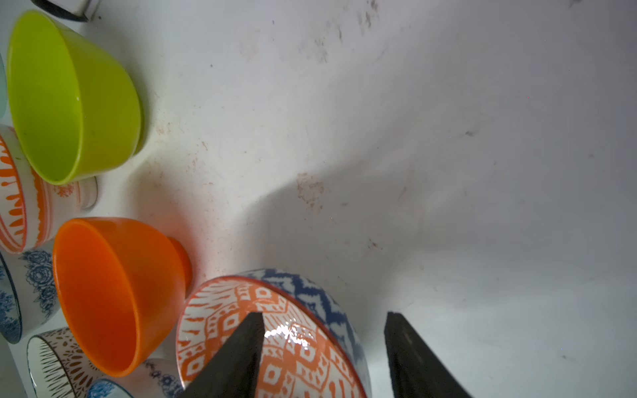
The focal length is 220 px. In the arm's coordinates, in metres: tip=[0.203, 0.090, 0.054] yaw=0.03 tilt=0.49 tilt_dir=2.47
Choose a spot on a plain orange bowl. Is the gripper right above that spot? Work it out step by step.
Plain orange bowl: pixel (122, 272)
Where the gripper would land: (351, 271)
Offset right in the picture ≈ -0.124 m
Offset up in the picture ≈ 0.002 m
Picture right, in the arm's axes = (cos(yaw), sin(yaw)) = (cos(0.03), sin(0.03)) = (1.000, 0.030)
Picture up, in the arm's axes = (-sin(yaw), cos(yaw)) = (-0.030, 1.000)
Move = offset right × picture right + offset up × picture up = -0.124 × (1.000, 0.030) + 0.002 × (-0.030, 1.000) = (-0.124, -0.002) m
New position = tip + move = (0.203, 0.090) + (-0.124, -0.002) = (0.079, 0.088) m
Distance to move = √((-0.124)² + (-0.002)²) = 0.124 m
Lined up (within 0.02 m)? 0.124 ≥ 0.02, so no
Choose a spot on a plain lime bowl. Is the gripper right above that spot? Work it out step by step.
Plain lime bowl: pixel (87, 150)
Where the gripper would land: (351, 271)
Offset right in the picture ≈ -0.173 m
Offset up in the picture ≈ 0.070 m
Picture right, in the arm's axes = (cos(yaw), sin(yaw)) = (cos(0.03), sin(0.03)) = (1.000, 0.030)
Picture up, in the arm's axes = (-sin(yaw), cos(yaw)) = (-0.030, 1.000)
Move = offset right × picture right + offset up × picture up = -0.173 × (1.000, 0.030) + 0.070 × (-0.030, 1.000) = (-0.175, 0.065) m
New position = tip + move = (0.203, 0.090) + (-0.175, 0.065) = (0.028, 0.155) m
Distance to move = √((-0.175)² + 0.065²) = 0.187 m
Lined up (within 0.02 m)? 0.187 ≥ 0.02, so no
